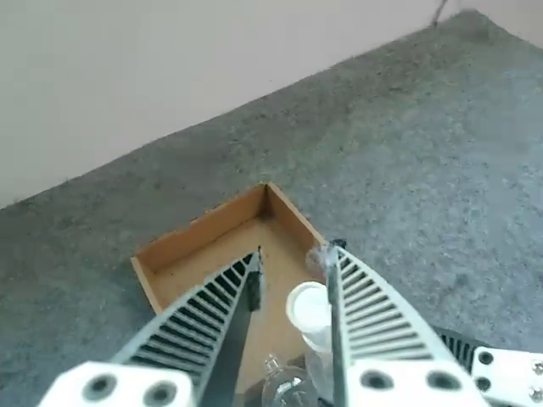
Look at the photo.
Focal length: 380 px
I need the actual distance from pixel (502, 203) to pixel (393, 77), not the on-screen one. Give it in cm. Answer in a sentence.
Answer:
Pixel (393, 77) lies at a distance from pixel (502, 203) of about 24.4 centimetres.
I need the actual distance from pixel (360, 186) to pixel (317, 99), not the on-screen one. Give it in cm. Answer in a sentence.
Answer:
Pixel (317, 99) lies at a distance from pixel (360, 186) of about 16.5 centimetres.
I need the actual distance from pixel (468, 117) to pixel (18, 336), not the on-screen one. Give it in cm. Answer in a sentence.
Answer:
Pixel (18, 336) lies at a distance from pixel (468, 117) of about 55.5 centimetres.
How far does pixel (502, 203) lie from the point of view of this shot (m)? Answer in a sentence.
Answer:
Pixel (502, 203) appears at a camera distance of 0.407 metres.
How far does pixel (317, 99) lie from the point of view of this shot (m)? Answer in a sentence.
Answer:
Seen from the camera, pixel (317, 99) lies at a depth of 0.533 metres.
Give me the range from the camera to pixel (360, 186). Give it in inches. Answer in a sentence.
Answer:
The z-distance from the camera to pixel (360, 186) is 17.0 inches.
